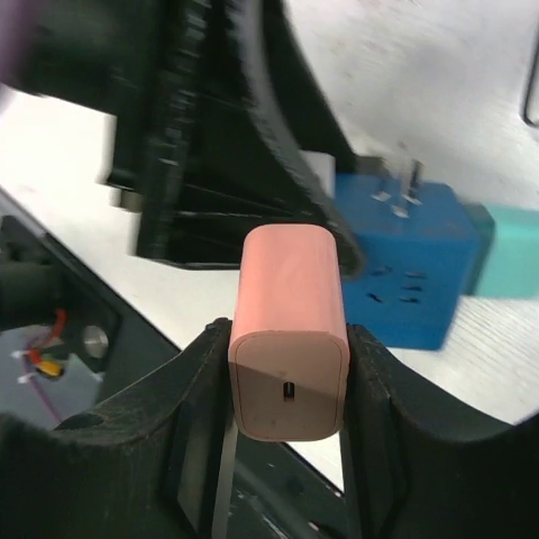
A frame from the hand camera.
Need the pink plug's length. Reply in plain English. Roughly 56 mm.
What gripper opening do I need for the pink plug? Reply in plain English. I'd estimate 25 mm.
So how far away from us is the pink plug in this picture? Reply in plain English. It's roughly 105 mm from the lens.
